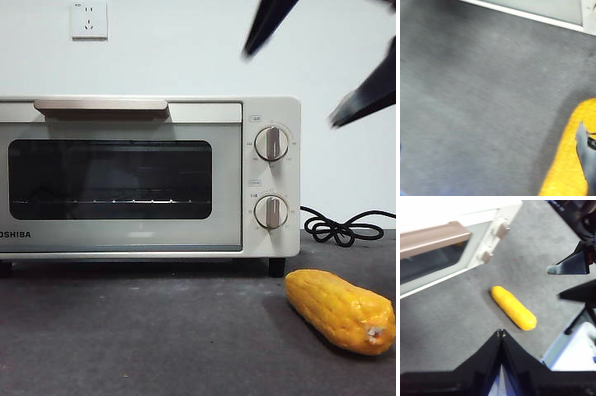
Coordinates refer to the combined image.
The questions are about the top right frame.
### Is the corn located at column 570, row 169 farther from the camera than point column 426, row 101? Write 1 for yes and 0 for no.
0

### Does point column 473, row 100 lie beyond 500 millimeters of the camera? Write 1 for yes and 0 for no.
0

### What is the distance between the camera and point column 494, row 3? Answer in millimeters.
318 millimeters.

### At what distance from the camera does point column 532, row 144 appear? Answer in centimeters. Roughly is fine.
30 centimeters.

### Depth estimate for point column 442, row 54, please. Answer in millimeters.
378 millimeters.

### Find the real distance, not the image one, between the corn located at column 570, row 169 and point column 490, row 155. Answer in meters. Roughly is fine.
0.10 meters.

